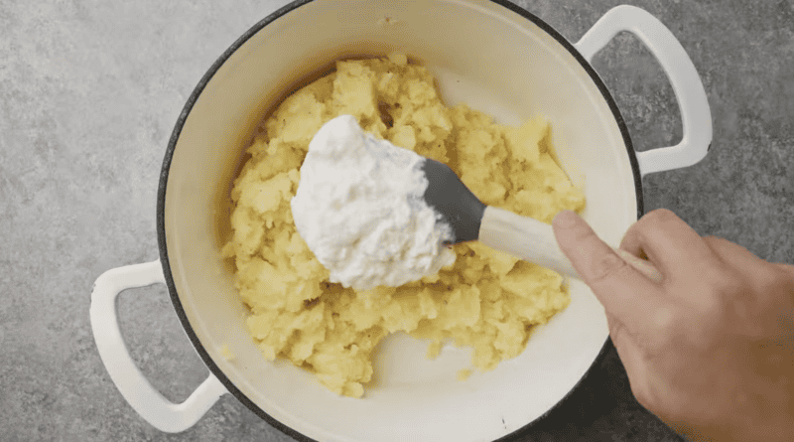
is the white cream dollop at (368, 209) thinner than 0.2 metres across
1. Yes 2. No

1.

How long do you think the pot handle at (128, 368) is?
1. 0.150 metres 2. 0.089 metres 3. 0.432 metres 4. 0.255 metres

2.

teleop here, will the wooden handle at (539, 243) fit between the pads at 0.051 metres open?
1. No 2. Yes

2.

